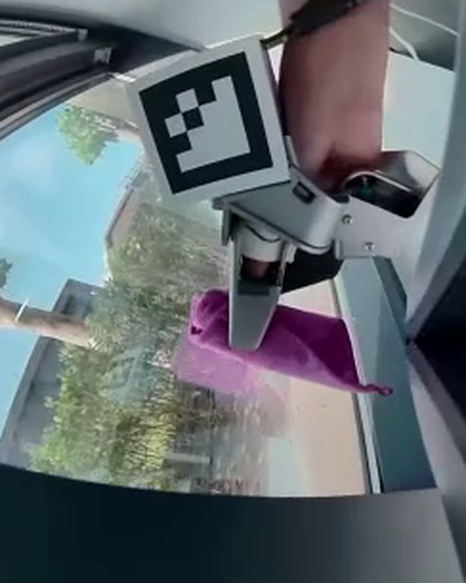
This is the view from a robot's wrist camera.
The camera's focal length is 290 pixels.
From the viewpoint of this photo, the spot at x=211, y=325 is 9.0 inches away.
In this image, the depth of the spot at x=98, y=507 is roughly 3.8 inches.
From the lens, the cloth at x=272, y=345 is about 8.4 inches away.
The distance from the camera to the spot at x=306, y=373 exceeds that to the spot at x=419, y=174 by 2.8 inches.
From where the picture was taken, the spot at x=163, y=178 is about 5.3 inches away.
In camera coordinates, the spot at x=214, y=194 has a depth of 5.2 inches.
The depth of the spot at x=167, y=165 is 5.2 inches.
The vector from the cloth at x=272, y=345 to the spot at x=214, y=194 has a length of 4.9 inches.
